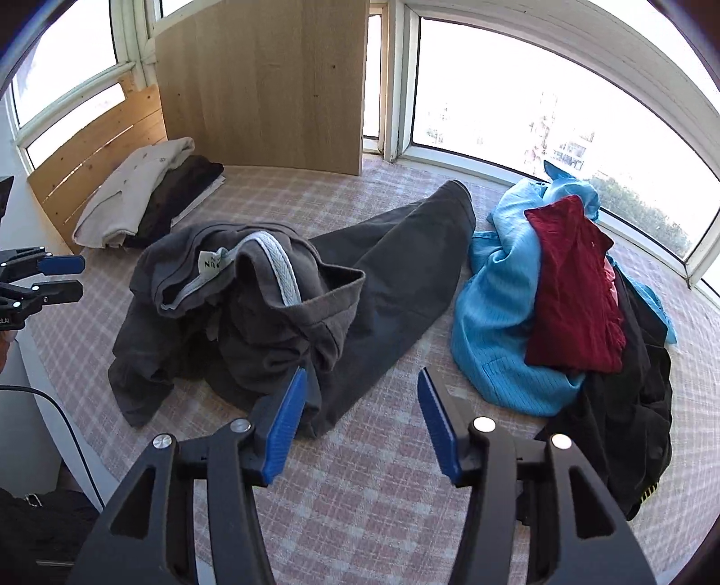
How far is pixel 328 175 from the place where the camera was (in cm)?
46.7

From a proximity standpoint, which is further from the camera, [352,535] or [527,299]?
[527,299]

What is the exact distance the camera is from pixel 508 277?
9.78 inches

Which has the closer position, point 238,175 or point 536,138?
point 536,138

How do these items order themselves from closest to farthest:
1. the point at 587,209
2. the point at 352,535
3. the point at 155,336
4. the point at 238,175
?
the point at 352,535 → the point at 155,336 → the point at 587,209 → the point at 238,175

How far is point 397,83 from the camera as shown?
367mm

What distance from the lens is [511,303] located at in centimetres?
24.5

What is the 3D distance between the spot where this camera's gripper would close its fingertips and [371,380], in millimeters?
121

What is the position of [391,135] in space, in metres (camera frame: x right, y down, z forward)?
(0.056, -0.305, 0.450)

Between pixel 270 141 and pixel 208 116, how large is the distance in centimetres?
18.2

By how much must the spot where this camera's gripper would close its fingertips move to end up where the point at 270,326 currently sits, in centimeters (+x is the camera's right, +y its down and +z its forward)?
(-6.1, -1.9, 4.5)

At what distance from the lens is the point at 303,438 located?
8.62 inches

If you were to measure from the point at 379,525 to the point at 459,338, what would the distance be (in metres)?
0.19

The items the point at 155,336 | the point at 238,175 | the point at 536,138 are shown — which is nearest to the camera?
the point at 155,336

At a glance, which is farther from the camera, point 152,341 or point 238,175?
point 238,175

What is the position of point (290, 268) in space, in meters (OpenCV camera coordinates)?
(-0.040, -0.017, 0.149)

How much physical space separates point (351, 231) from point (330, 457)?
25.7 centimetres

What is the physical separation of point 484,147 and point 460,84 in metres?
0.14

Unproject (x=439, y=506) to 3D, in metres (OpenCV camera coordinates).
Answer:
(0.066, 0.177, 0.180)

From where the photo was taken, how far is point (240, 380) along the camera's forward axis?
20.0cm

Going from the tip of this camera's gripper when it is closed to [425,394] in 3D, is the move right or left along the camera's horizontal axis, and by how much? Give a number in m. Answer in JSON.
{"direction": "right", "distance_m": 0.024}

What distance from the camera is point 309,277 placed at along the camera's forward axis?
15.8 centimetres

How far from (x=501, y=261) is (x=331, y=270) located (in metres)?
0.18

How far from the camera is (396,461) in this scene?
0.677 ft

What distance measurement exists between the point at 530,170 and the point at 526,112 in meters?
0.13

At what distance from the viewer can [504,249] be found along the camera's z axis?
0.28 meters

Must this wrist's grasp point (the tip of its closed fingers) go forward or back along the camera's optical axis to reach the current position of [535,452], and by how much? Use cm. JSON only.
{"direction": "back", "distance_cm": 6.7}
